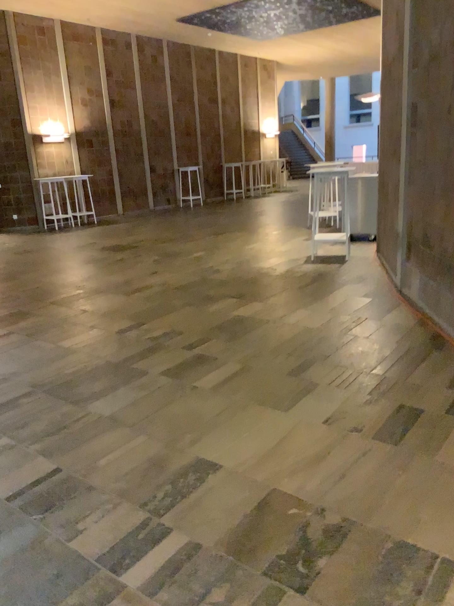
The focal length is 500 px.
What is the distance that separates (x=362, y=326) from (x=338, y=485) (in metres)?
2.17

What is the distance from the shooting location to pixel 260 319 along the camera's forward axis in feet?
15.1

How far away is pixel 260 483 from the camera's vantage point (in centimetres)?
233

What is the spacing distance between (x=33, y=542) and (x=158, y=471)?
2.08ft

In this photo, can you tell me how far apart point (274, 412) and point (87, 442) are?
1.07m

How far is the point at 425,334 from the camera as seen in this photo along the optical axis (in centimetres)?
404

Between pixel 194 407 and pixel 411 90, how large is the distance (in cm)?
333

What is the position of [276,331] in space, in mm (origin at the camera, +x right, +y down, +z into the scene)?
(432, 299, 4285)

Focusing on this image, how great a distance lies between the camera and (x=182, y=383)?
11.2 feet

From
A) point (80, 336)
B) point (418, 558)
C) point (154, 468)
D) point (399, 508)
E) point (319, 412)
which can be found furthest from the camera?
point (80, 336)

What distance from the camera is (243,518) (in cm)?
210

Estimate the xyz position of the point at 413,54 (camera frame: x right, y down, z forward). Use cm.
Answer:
(159, -204, 424)

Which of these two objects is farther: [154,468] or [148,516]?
[154,468]

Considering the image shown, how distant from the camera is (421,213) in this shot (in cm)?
458

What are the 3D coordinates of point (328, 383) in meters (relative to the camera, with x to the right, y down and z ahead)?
(0.67, 0.57, 3.29)

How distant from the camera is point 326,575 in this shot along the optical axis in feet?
5.90

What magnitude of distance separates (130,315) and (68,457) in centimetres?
237

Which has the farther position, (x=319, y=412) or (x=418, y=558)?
(x=319, y=412)

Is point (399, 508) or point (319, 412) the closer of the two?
point (399, 508)

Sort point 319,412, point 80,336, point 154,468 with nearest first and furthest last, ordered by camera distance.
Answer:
point 154,468 < point 319,412 < point 80,336

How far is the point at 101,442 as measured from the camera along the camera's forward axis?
273 cm

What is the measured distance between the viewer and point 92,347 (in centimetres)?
411

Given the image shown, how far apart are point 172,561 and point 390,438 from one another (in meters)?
1.31
